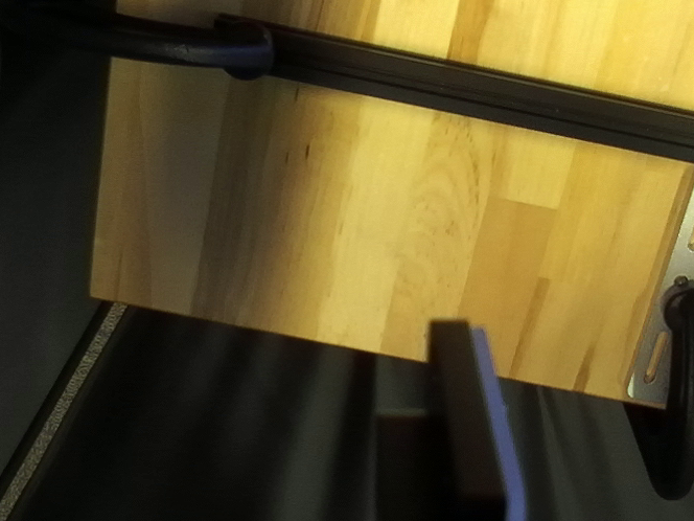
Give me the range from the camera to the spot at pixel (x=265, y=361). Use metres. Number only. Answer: 1.052
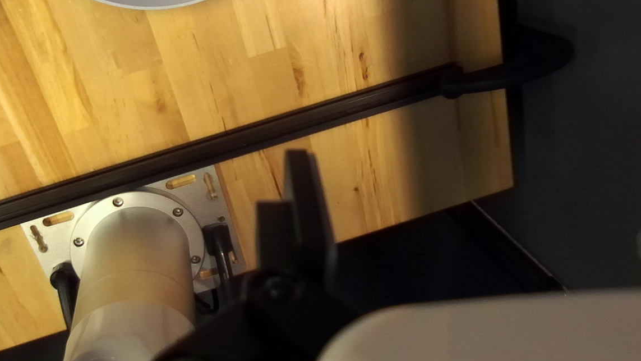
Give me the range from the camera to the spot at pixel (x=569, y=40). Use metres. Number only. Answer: 0.609
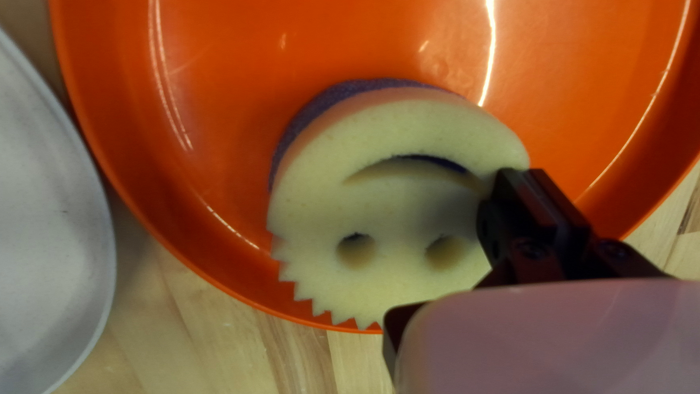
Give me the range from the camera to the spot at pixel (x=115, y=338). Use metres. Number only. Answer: 0.213
